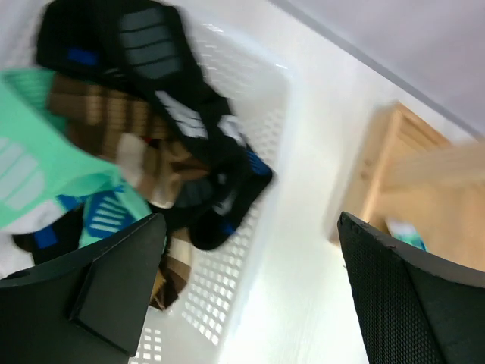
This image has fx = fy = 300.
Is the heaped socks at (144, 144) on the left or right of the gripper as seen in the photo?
left

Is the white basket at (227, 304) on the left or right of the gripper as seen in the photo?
left

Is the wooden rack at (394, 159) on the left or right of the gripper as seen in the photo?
right

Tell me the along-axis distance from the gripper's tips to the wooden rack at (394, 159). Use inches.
about 8.5 in

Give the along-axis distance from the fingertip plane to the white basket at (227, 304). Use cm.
about 2.2 cm

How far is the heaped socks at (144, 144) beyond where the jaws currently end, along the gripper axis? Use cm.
about 14.1 cm

